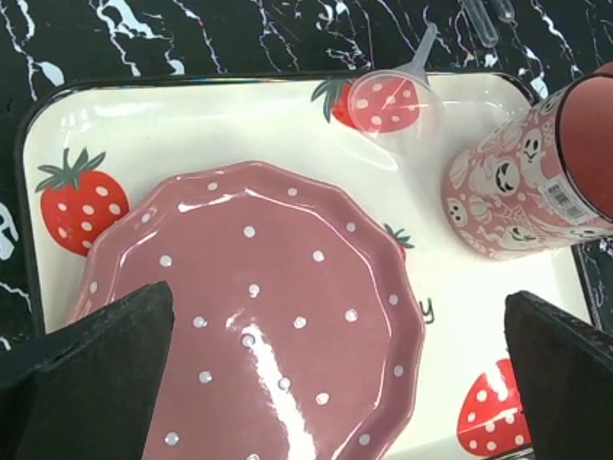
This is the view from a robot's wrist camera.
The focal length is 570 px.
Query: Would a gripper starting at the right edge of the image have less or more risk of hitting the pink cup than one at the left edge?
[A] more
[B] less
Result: A
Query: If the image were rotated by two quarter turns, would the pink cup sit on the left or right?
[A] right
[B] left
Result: B
